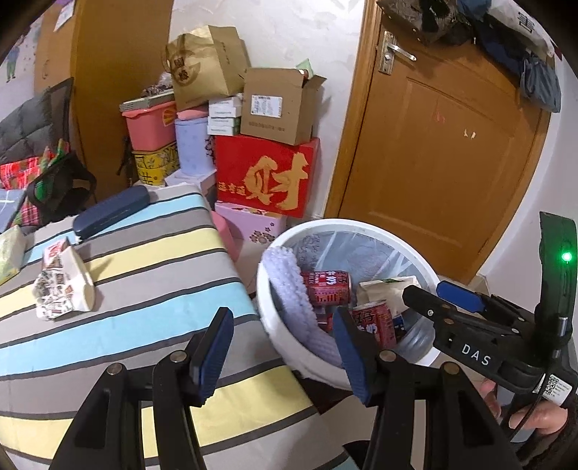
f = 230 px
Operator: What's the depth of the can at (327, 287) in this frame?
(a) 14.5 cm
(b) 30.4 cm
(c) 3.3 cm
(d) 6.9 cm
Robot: (b)
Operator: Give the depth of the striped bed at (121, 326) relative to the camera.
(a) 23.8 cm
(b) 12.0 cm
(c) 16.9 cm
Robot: (c)
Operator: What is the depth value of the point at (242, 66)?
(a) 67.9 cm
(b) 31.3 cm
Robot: (a)
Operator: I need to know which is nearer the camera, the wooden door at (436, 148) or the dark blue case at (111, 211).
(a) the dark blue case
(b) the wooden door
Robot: (a)
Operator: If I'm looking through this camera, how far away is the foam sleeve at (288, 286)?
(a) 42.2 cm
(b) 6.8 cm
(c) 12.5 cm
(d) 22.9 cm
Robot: (d)
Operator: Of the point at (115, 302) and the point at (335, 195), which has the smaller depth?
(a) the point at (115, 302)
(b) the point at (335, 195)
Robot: (a)
